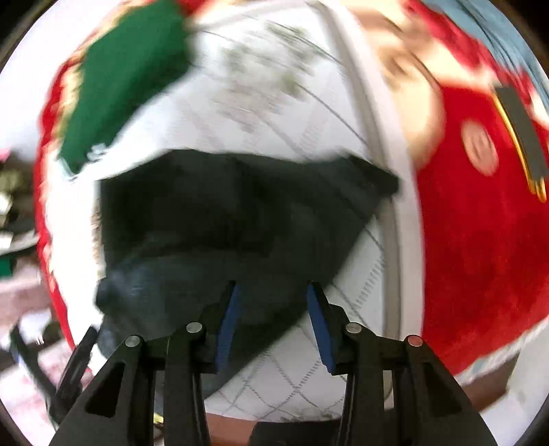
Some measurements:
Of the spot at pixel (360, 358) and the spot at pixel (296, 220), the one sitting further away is the spot at pixel (296, 220).
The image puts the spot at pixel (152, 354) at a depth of 61 mm.
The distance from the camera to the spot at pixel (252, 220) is 179 mm.
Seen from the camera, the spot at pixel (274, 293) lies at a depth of 177 mm.
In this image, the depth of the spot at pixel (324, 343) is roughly 78 mm.
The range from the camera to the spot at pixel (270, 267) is 178 mm.
